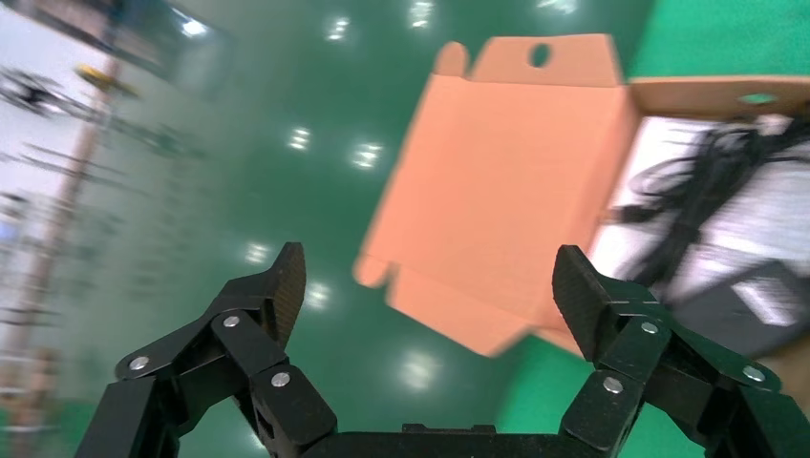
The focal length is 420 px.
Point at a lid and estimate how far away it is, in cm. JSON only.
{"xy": [496, 191], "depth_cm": 41.6}
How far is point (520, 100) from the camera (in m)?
0.42
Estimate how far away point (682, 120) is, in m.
0.36
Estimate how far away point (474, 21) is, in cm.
53.3
